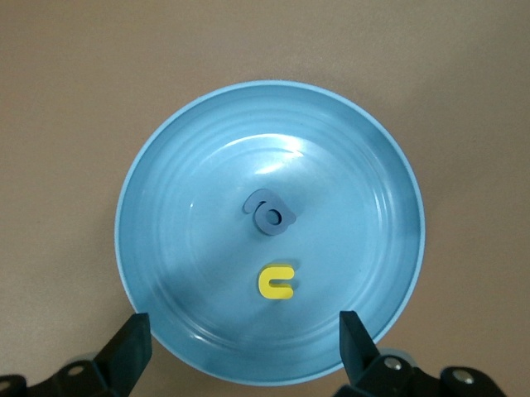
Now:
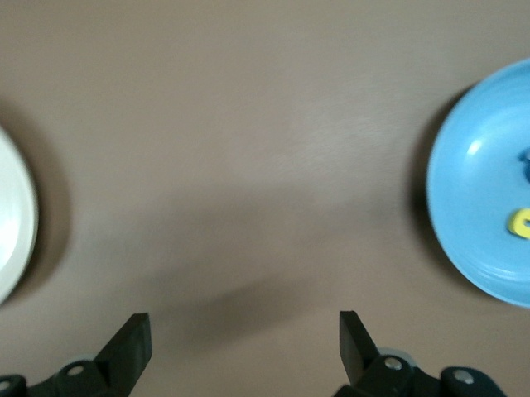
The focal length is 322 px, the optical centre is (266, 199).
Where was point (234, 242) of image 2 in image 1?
out of view
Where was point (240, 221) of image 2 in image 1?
out of view
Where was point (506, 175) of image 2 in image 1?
[237, 234]
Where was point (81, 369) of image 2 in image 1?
on the gripper
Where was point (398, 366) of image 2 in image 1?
on the gripper
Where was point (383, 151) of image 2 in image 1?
[89, 250]
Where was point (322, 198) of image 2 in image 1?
[40, 324]
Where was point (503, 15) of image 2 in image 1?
[167, 48]
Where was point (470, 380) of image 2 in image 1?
on the gripper
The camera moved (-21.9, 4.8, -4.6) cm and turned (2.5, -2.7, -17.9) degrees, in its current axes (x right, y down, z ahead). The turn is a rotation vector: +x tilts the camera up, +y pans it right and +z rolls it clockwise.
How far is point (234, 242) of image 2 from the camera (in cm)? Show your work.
Same point in image 1: out of view, so can't triangulate
Estimated depth ≈ 28.0 cm
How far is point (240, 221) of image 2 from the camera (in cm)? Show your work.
Same point in image 1: out of view, so can't triangulate
Estimated depth ≈ 27.9 cm
